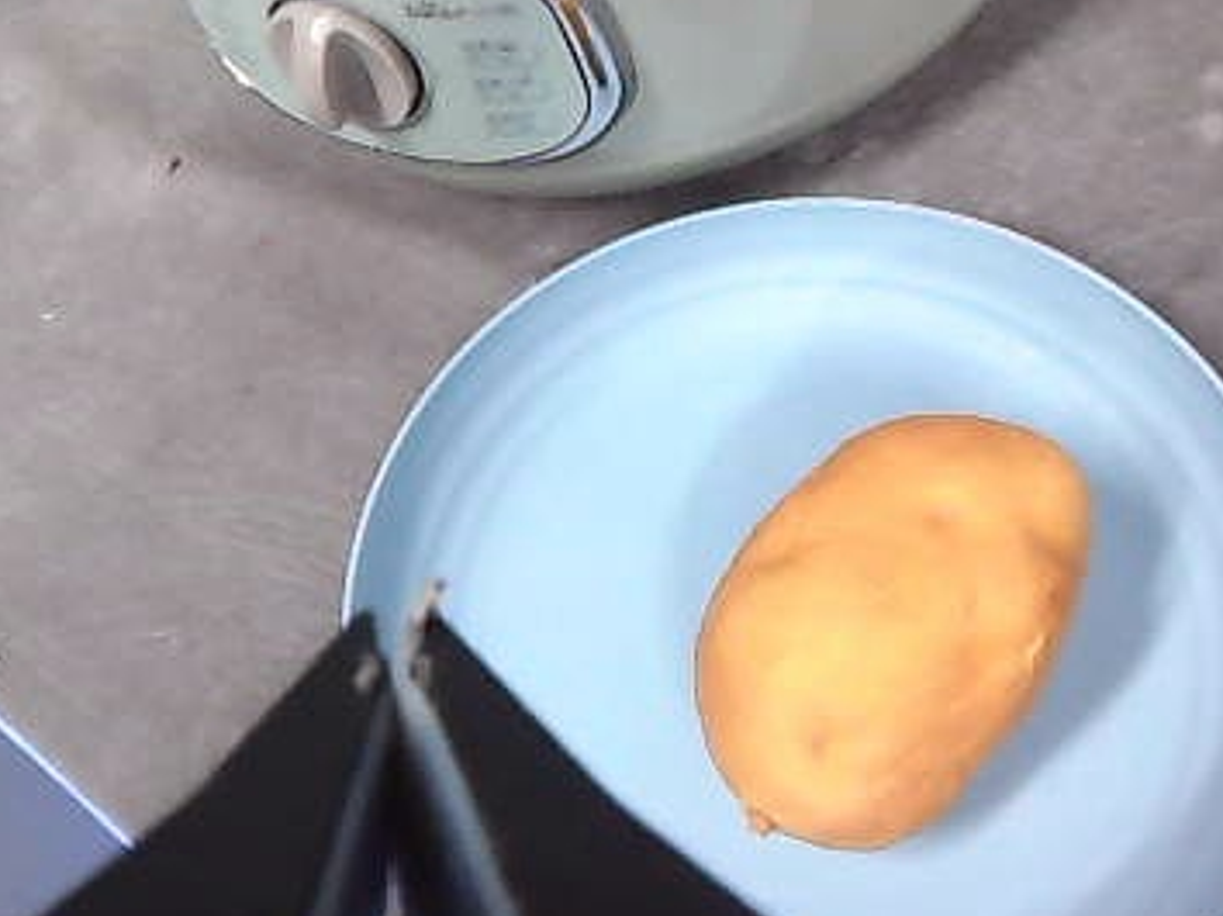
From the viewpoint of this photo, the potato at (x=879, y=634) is 28.7 cm away.
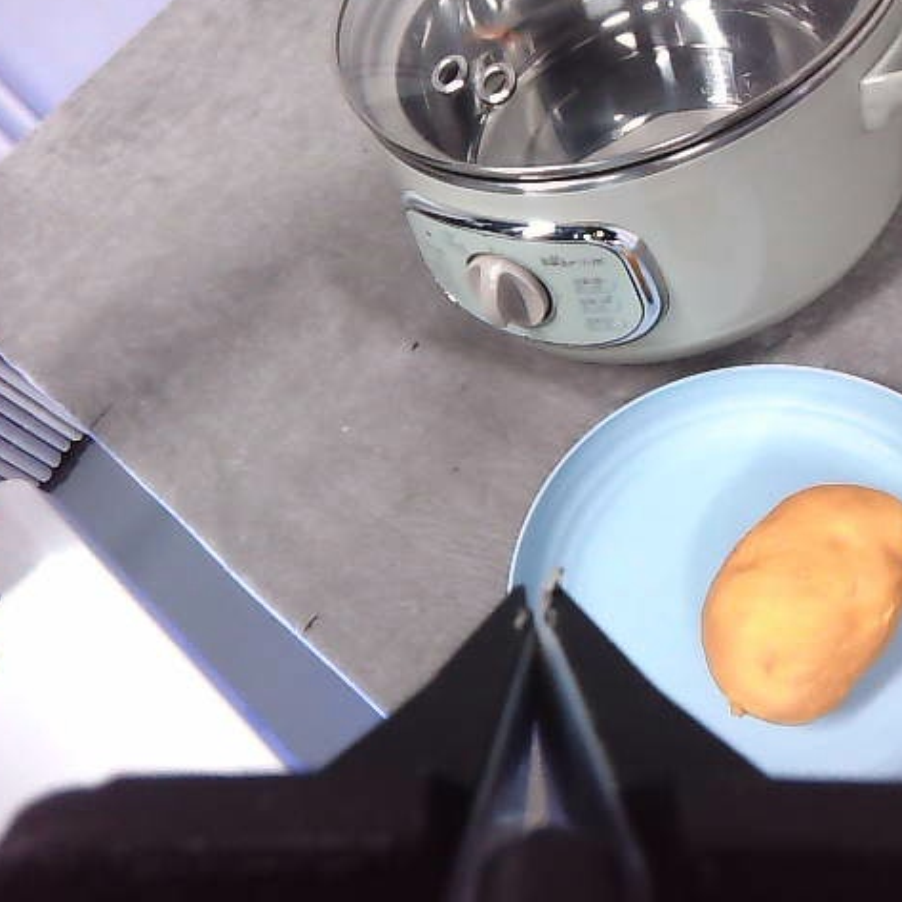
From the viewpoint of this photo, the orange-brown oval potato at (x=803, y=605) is 28.8 cm away.
